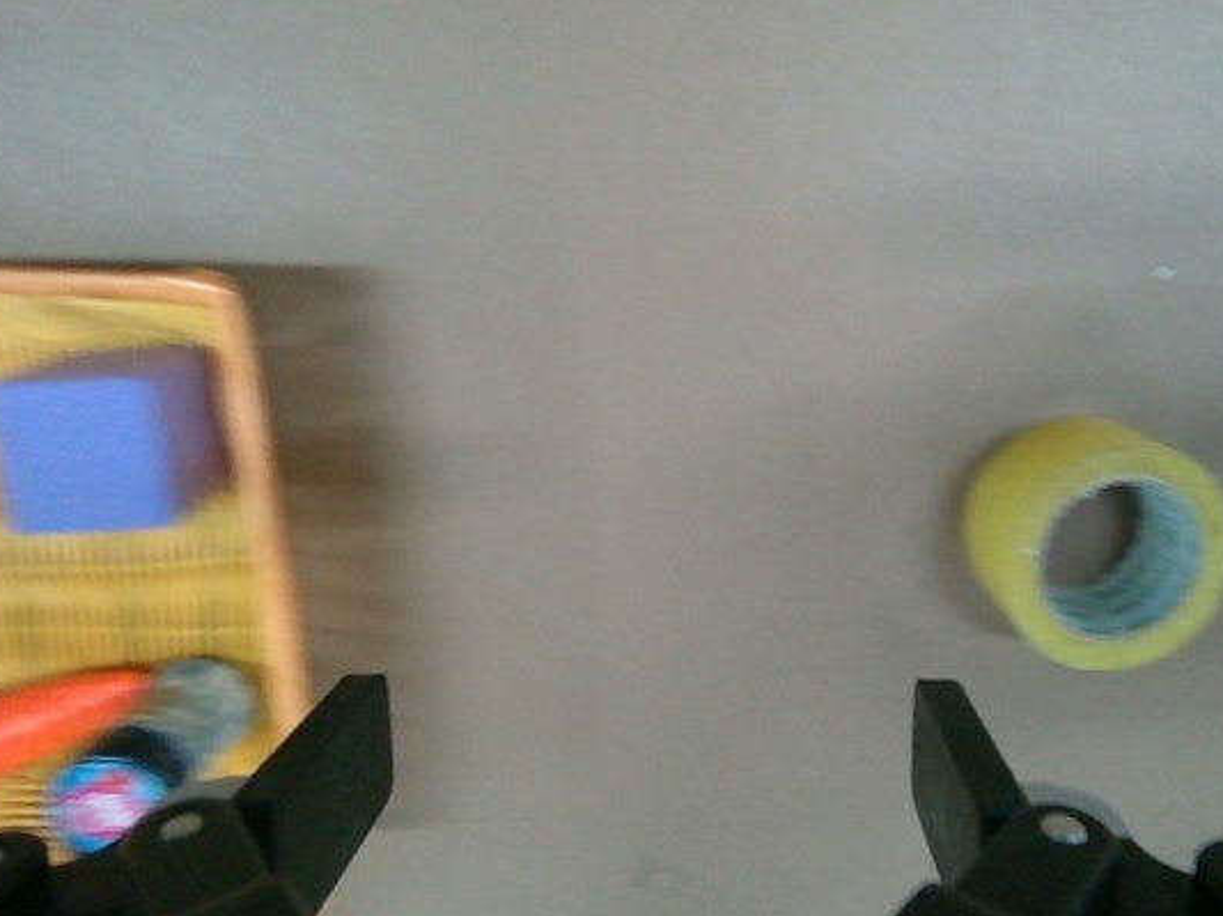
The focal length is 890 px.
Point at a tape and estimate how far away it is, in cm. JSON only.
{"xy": [1120, 620], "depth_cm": 41.4}
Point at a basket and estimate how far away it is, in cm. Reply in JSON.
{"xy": [198, 586], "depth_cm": 40.7}
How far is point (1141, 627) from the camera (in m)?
0.41
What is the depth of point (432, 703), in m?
0.44
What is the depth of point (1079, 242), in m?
0.41
